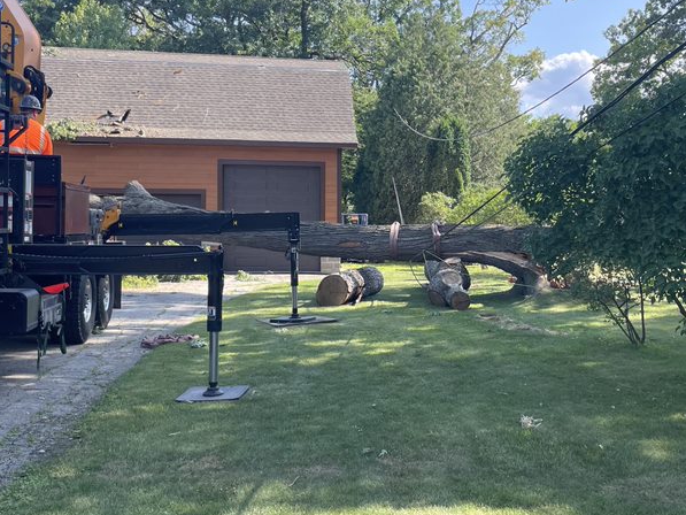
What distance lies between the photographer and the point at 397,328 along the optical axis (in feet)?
38.7

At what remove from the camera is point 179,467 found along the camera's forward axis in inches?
221

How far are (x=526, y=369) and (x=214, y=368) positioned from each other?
3.45 metres

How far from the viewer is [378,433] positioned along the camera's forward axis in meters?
6.31

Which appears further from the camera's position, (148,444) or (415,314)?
(415,314)

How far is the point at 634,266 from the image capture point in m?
6.86

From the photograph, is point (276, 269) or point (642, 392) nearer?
point (642, 392)

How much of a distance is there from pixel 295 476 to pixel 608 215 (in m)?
3.79

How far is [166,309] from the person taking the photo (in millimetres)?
14808

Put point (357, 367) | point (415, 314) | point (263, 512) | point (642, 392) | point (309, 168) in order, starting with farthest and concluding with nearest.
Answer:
point (309, 168), point (415, 314), point (357, 367), point (642, 392), point (263, 512)

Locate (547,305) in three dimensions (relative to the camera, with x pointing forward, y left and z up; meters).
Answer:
(14.14, -3.74, -0.88)

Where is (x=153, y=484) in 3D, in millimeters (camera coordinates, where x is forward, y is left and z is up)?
(5266, 1197, -1447)

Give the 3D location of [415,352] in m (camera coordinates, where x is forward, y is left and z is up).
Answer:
(9.90, -0.92, -1.19)

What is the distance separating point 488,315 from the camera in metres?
13.0

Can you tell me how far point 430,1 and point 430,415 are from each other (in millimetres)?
36980

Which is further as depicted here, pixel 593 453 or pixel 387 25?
pixel 387 25

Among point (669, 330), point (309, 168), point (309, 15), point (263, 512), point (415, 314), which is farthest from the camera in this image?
point (309, 15)

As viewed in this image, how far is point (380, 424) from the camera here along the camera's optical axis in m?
6.57

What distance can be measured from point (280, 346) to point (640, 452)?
5638 mm

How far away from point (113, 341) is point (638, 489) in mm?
8137

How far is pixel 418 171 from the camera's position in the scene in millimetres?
27939

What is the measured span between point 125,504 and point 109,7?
33917 mm

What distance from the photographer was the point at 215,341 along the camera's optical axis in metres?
7.36
